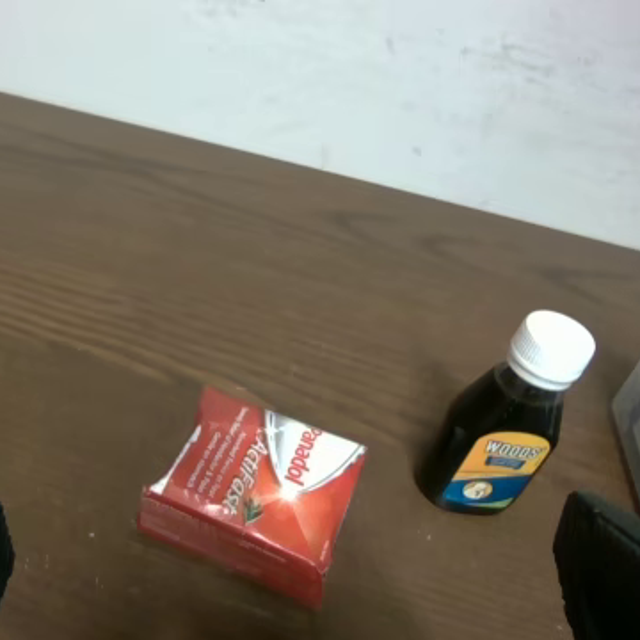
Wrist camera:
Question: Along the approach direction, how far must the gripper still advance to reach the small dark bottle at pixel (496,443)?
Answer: Approx. 14 cm

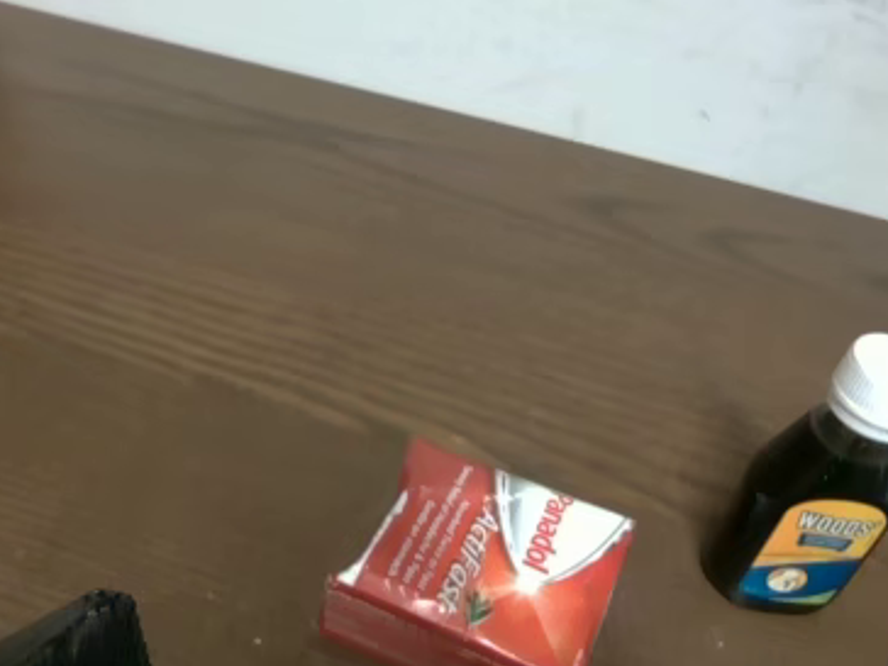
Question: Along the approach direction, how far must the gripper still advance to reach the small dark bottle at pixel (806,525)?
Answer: Approx. 14 cm

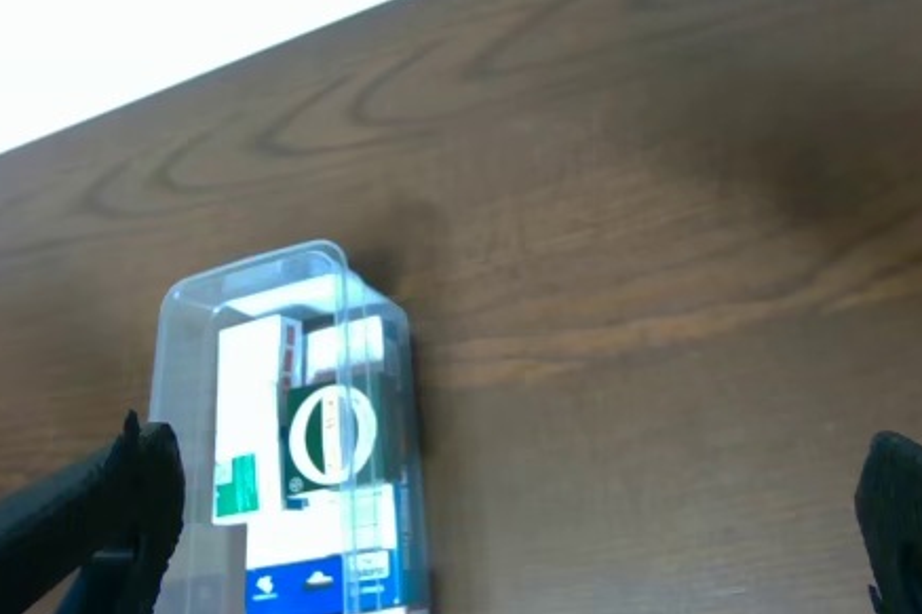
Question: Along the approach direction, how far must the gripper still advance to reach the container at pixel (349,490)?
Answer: Approx. 22 cm

